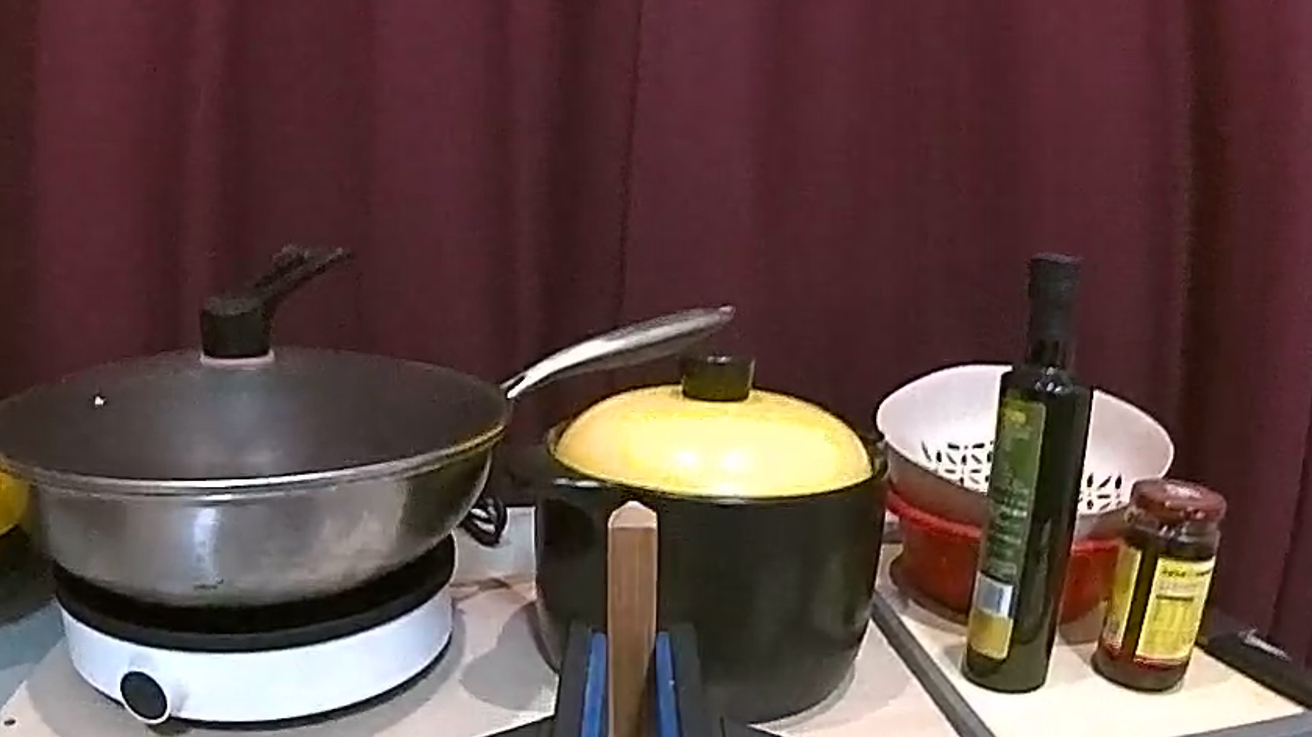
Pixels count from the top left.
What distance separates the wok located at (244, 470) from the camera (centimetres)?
42.6 centimetres
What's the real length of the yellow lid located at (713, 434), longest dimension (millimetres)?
169 millimetres
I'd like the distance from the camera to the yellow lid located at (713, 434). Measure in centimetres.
53.8 centimetres
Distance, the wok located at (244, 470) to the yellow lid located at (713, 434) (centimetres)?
25.4 centimetres
